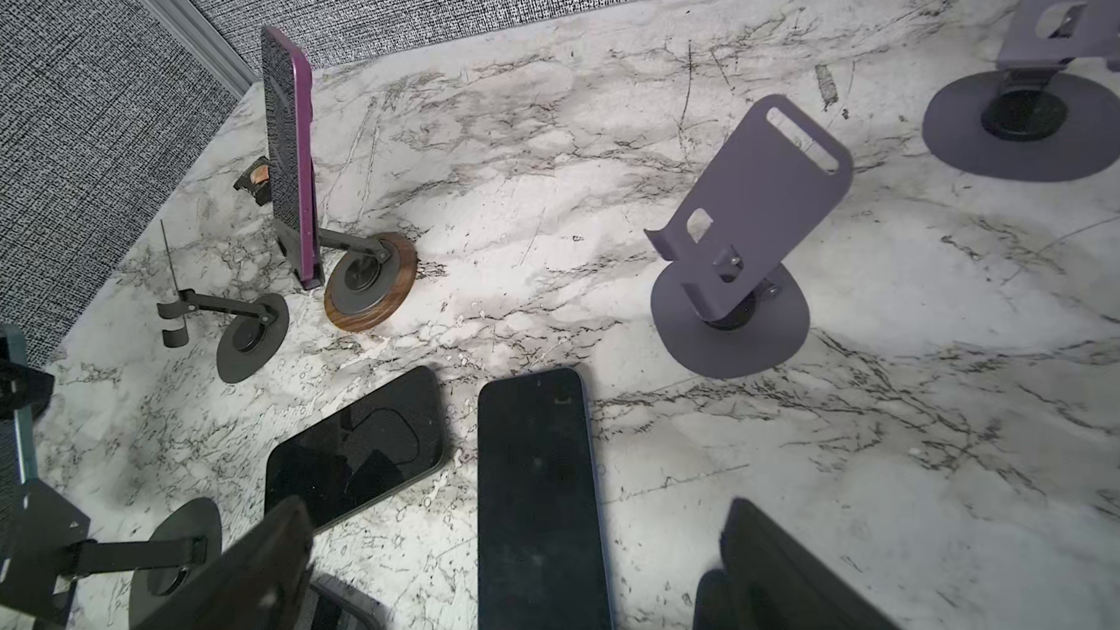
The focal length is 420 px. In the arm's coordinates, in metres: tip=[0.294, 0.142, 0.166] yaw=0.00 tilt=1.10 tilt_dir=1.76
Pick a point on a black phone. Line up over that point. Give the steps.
Black phone: pixel (543, 564)
Where the gripper would land: (629, 570)
Gap right in the image ~ -0.044 m
Gap up in the image ~ 0.003 m
Image right, in the arm's axes = (cos(yaw), sin(yaw)) = (cos(0.00), sin(0.00)) = (1.000, 0.000)
Image up, in the arm's axes = (-sin(yaw), cos(yaw)) = (0.000, 1.000)
Move = gap right * image right + gap up * image up = -0.044 * (1.000, 0.000) + 0.003 * (0.000, 1.000) = (-0.044, 0.003) m
Target = tip + move = (0.294, 0.142) + (-0.044, 0.003) = (0.250, 0.145) m
Length of the move = sqrt((-0.044)**2 + 0.003**2) = 0.044 m
Lined up already (within 0.02 m)? 0.044 >= 0.02, so no
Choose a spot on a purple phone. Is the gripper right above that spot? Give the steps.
Purple phone: pixel (282, 58)
Where the gripper would land: (629, 570)
Gap right in the image ~ -0.147 m
Gap up in the image ~ 0.236 m
Image right, in the arm's axes = (cos(yaw), sin(yaw)) = (cos(0.00), sin(0.00)) = (1.000, 0.000)
Image up, in the arm's axes = (-sin(yaw), cos(yaw)) = (0.000, 1.000)
Move = gap right * image right + gap up * image up = -0.147 * (1.000, 0.000) + 0.236 * (0.000, 1.000) = (-0.147, 0.236) m
Target = tip + move = (0.294, 0.142) + (-0.147, 0.236) = (0.147, 0.378) m
Length of the move = sqrt((-0.147)**2 + 0.236**2) = 0.278 m
Lined up (within 0.02 m)? 0.278 >= 0.02, so no
